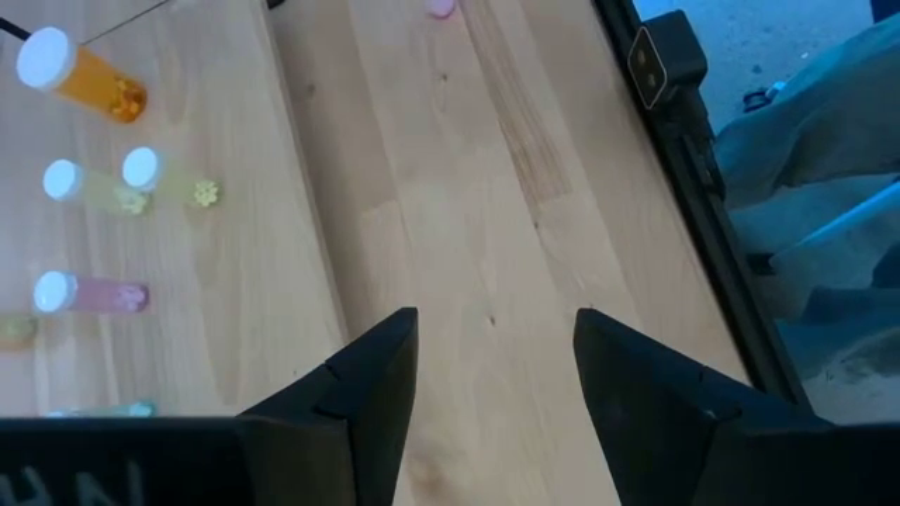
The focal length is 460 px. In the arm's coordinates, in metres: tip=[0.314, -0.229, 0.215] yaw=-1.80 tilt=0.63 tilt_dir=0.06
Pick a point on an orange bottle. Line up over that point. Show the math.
Orange bottle: pixel (61, 69)
Spot straight below the gripper: (533, 360)
Gap right in the image ≈ -0.314 m
Gap up in the image ≈ 0.197 m
Image right, in the arm's axes = (cos(yaw), sin(yaw)) = (cos(-1.80), sin(-1.80)) = (-0.227, -0.974)
Image up, in the arm's axes = (-sin(yaw), cos(yaw)) = (0.974, -0.227)
Move = gap right * image right + gap up * image up = -0.314 * (-0.227, -0.974) + 0.197 * (0.974, -0.227) = (0.263, 0.261) m
Goal = tip + move = (0.314, -0.229) + (0.263, 0.261) = (0.577, 0.032) m
Distance to move = sqrt(0.263^2 + 0.261^2) = 0.371 m
Lined up before the move (within 0.02 m)? 0.371 >= 0.02, so no
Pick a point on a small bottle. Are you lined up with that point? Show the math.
Small bottle: pixel (66, 293)
Spot straight below the gripper: (533, 360)
Gap right in the image ≈ -0.289 m
Gap up in the image ≈ 0.040 m
Image right, in the arm's axes = (cos(yaw), sin(yaw)) = (cos(-1.80), sin(-1.80)) = (-0.227, -0.974)
Image up, in the arm's axes = (-sin(yaw), cos(yaw)) = (0.974, -0.227)
Move = gap right * image right + gap up * image up = -0.289 * (-0.227, -0.974) + 0.040 * (0.974, -0.227) = (0.105, 0.272) m
Goal = tip + move = (0.314, -0.229) + (0.105, 0.272) = (0.419, 0.043) m
Distance to move = sqrt(0.105^2 + 0.272^2) = 0.292 m
Lined up (within 0.02 m)? 0.292 >= 0.02, so no
